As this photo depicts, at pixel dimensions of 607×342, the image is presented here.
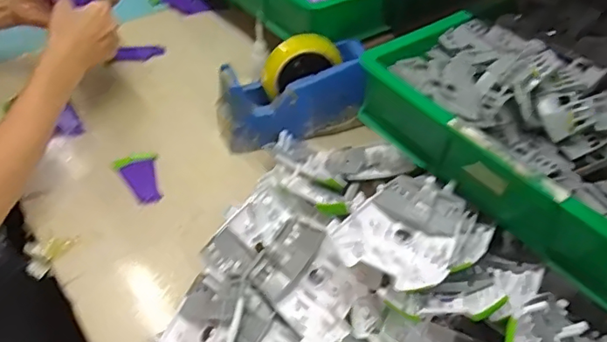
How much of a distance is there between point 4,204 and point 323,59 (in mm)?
385

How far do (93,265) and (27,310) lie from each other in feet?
0.561

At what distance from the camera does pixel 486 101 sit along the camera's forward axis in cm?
51.1

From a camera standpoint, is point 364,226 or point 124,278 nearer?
point 364,226

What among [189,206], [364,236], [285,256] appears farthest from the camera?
[189,206]

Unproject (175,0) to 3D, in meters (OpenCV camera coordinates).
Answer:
(-0.220, -0.295, 0.931)

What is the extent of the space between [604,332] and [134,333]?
424mm

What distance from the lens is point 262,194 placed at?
56.3 cm

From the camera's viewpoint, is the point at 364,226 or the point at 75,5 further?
the point at 75,5

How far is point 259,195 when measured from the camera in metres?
0.562

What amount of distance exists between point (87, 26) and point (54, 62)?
0.062 metres

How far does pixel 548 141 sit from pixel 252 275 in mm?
306

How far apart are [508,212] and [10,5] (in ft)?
2.237

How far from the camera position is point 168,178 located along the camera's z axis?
643 millimetres

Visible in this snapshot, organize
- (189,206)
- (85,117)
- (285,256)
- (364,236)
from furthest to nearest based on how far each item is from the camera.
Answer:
1. (85,117)
2. (189,206)
3. (285,256)
4. (364,236)

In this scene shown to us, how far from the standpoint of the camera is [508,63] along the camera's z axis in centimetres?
51.8

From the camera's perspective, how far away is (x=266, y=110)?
65.3 centimetres

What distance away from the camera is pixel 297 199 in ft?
1.844

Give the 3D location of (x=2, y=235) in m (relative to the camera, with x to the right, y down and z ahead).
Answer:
(-0.385, 0.083, 0.695)

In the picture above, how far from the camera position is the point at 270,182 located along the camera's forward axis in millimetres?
566

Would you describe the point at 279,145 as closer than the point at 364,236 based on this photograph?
No

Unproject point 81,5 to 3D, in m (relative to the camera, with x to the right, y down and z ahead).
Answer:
(-0.274, -0.204, 0.670)

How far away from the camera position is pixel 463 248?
1.558 feet
